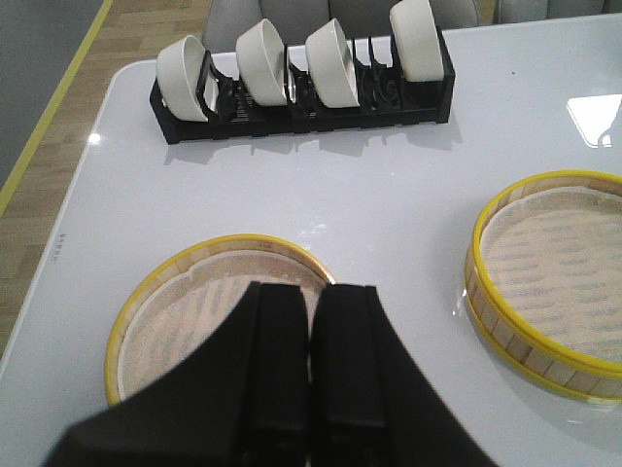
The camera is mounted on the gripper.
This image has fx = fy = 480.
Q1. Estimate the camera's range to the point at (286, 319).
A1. Estimated at 9.8 centimetres.

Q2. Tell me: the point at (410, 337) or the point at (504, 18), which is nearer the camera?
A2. The point at (410, 337) is the nearer one.

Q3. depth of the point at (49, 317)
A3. Roughly 52.6 centimetres.

